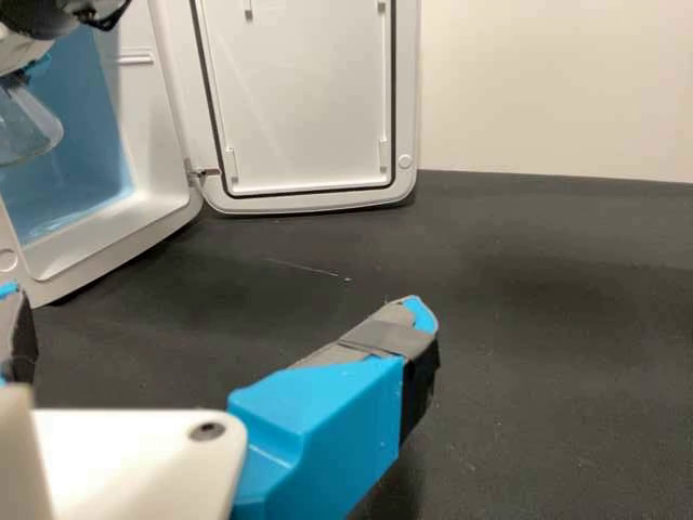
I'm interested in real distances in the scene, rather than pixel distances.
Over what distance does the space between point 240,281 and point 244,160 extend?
0.635ft

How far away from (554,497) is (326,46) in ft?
1.59

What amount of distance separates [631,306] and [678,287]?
0.06m

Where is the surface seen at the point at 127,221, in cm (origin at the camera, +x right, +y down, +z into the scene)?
(-24.8, -4.6, 56.0)

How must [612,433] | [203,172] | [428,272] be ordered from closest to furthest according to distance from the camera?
1. [612,433]
2. [428,272]
3. [203,172]

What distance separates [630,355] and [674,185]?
410 millimetres

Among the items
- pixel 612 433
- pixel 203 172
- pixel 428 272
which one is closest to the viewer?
pixel 612 433

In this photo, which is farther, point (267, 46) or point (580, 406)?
point (267, 46)

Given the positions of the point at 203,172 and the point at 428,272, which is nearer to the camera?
the point at 428,272

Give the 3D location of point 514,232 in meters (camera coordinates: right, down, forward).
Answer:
(0.190, -0.033, 0.541)

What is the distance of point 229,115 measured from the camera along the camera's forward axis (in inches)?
22.82

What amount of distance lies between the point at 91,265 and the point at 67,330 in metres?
0.09

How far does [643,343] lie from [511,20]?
0.47 meters

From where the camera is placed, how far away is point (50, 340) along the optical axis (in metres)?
0.40

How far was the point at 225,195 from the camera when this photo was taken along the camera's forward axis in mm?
614

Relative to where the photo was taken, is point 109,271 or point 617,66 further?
point 617,66

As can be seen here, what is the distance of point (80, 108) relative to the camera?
61.8 cm

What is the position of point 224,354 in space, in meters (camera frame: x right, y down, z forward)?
(-0.092, 0.071, 0.373)

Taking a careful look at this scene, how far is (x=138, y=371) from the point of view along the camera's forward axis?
36.0 centimetres

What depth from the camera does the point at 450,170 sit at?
75.2 cm

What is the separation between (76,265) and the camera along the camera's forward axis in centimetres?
47.0

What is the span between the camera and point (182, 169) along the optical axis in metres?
0.60

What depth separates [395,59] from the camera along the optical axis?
1.815 ft
